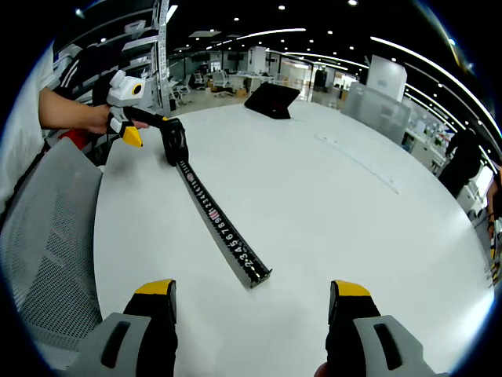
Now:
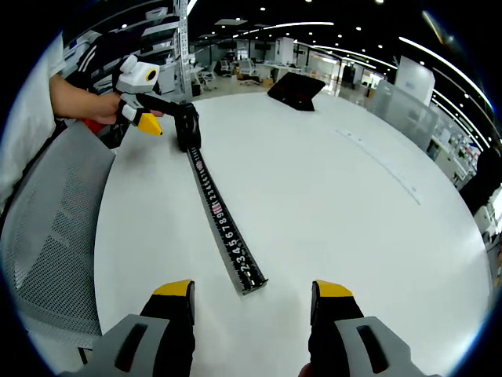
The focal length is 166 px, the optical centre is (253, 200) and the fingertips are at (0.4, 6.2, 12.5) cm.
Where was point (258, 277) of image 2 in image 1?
[262, 270]
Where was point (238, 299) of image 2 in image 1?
[245, 293]
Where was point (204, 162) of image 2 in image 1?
[195, 174]
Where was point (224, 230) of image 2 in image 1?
[224, 233]
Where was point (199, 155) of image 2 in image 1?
[189, 168]
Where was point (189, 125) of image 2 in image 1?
[177, 139]
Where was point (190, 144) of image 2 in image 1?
[179, 157]
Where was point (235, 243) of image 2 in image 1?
[236, 243]
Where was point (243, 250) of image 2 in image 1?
[244, 248]
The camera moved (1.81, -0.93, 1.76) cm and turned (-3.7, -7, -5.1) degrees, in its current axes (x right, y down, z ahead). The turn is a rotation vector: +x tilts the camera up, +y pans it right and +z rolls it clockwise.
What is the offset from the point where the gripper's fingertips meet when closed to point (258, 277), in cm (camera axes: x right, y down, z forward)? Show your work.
In image 1: (262, 270)
Lens distortion: small
Corrected for the turn = (262, 270) rotated by (3.7, 7, 5.1) degrees = (276, 260)
Shift in x = 276 - 258 = 18 px
Pixels from centre = 276 - 253 = 23 px
Depth = (focal length * move right - pixels from centre * move ahead) / shift = (166 * 1.81 - 23 * 1.76) / 18 = (300.46 - 40.48) / 18 = 259.98 / 18 = 14.4 cm
Right of the camera ~ 0.5 cm
Down from the camera ~ 7.3 cm
Offset = (right, down, depth) - fingertips = (0.5, 7.3, 14.4) - (0.4, 6.2, 12.5) = (0.1, 1.1, 1.9) cm
Between the fingers? no
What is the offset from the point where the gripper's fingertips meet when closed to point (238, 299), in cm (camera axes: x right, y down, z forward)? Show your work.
In image 1: (245, 293)
Lens distortion: large, but it mostly cancels out here
Corrected for the turn = (245, 293) rotated by (3.7, 7, 5.1) degrees = (258, 279)
Shift in x = 258 - 238 = 20 px
Pixels from centre = 258 - 253 = 5 px
Depth = (focal length * move right - pixels from centre * move ahead) / shift = (166 * 1.81 - 5 * 1.76) / 20 = (300.46 - 8.8) / 20 = 291.66 / 20 = 14.6 cm
Right of the camera ~ -1.5 cm
Down from the camera ~ 10.0 cm
Offset = (right, down, depth) - fingertips = (-1.5, 10.0, 14.6) - (0.4, 6.2, 12.5) = (-1.9, 3.8, 2.1) cm
Between the fingers? no
